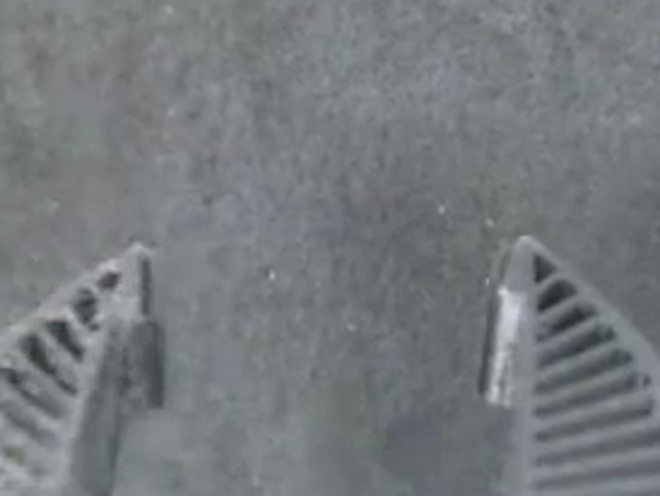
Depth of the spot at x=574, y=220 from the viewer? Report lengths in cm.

Approx. 15.6 centimeters.

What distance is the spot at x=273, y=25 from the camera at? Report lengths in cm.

Approx. 16.1 centimeters.

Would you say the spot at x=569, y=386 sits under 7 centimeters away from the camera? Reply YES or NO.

NO.

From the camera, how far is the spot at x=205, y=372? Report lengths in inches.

Approx. 6.2 inches.

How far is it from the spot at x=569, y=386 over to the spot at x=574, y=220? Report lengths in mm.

Approx. 51 millimeters.

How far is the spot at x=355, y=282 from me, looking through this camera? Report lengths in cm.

Approx. 15.7 centimeters.

